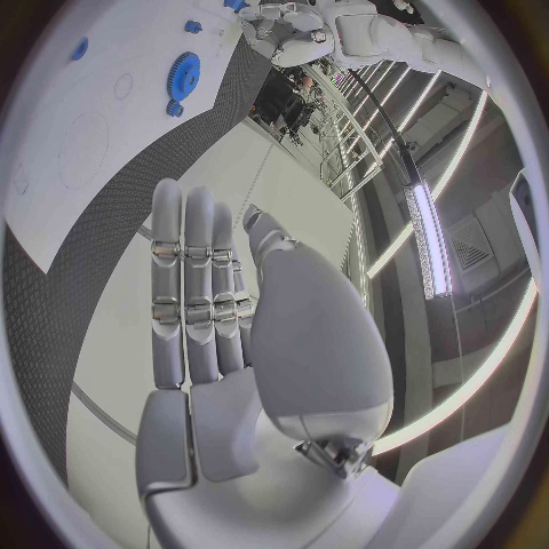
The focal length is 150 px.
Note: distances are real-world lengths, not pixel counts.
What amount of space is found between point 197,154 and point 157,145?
0.649 feet

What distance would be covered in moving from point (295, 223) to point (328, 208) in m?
0.364

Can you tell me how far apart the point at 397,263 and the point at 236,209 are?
2.431 metres

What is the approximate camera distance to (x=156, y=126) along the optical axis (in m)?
0.149

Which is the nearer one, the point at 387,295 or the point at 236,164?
the point at 236,164

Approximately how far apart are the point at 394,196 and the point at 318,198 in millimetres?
2223

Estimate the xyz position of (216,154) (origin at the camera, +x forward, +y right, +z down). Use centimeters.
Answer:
(103.2, -41.0, -74.7)

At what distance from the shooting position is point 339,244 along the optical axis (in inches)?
52.49

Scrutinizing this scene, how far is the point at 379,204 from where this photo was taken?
2.400 metres

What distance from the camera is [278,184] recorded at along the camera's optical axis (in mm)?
1184

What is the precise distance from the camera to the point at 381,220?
229.2 cm

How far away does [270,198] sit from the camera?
3.852ft

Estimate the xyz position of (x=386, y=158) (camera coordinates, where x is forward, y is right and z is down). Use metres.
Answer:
(2.455, 2.574, -2.047)

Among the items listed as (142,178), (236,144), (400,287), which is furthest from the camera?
(400,287)

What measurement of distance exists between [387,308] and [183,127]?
2631 millimetres

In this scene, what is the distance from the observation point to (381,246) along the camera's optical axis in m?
2.172

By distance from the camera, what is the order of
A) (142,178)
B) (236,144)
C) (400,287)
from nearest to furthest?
(142,178), (236,144), (400,287)

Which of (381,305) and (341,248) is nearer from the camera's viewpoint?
(341,248)

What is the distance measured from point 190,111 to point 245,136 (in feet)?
3.626

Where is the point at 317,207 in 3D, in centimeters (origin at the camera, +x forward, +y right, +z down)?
(127.0, 42.3, -46.8)

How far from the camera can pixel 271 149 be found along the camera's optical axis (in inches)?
45.25

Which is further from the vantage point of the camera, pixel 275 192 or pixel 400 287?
pixel 400 287

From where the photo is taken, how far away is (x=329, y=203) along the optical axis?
4.257 ft
